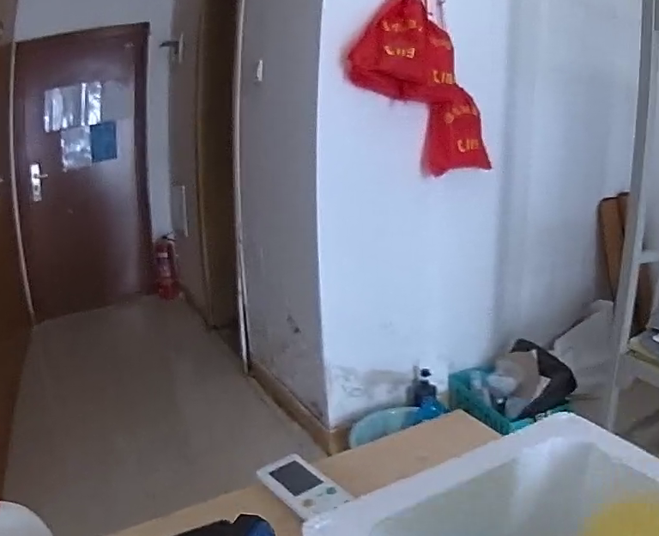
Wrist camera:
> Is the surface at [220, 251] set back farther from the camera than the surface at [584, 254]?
Yes.
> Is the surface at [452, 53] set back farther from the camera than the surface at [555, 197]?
No.
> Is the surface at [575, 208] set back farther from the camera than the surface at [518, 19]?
Yes.
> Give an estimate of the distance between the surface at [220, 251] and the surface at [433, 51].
180 cm.
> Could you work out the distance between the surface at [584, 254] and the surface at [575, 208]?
24 cm.
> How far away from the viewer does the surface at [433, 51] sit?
148 cm.
